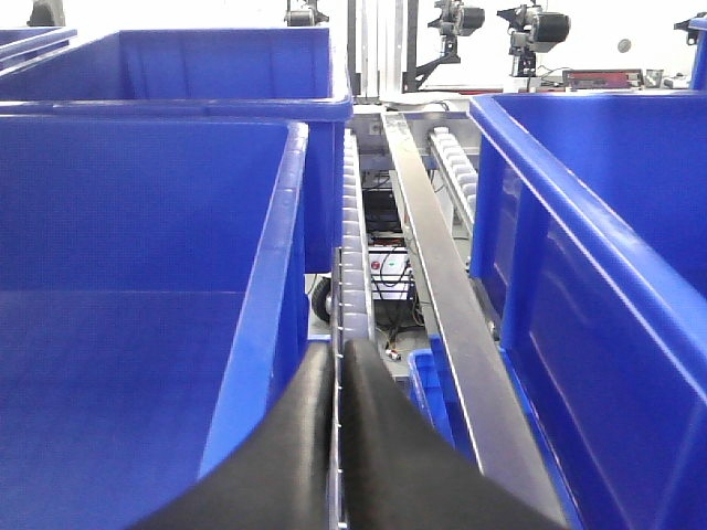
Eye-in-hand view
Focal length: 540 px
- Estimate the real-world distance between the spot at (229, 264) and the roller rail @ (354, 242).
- 0.170 meters.
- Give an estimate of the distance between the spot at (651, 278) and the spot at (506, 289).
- 0.193 meters.
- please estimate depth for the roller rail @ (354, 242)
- 0.604 meters.
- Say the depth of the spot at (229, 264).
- 0.477 meters.
